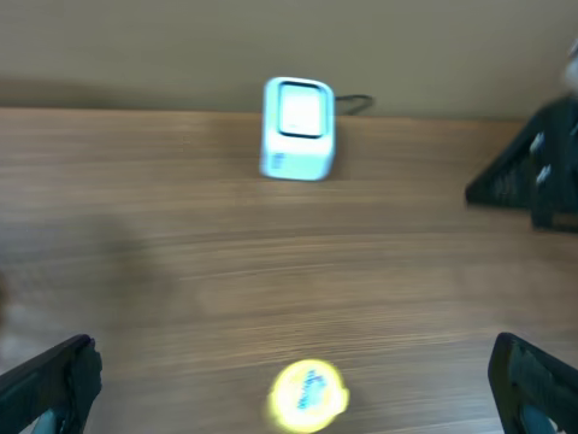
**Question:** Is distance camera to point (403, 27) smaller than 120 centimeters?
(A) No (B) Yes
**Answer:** B

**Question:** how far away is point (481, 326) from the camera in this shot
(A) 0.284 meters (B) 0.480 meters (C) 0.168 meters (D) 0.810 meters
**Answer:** B

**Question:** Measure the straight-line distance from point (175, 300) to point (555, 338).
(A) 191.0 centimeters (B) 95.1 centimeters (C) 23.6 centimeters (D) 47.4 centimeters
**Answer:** D

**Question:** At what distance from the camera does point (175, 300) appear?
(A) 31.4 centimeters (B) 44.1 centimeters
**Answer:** B

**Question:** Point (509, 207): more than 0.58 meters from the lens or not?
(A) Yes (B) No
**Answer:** B

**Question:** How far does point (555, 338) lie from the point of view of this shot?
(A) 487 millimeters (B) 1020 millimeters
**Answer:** A

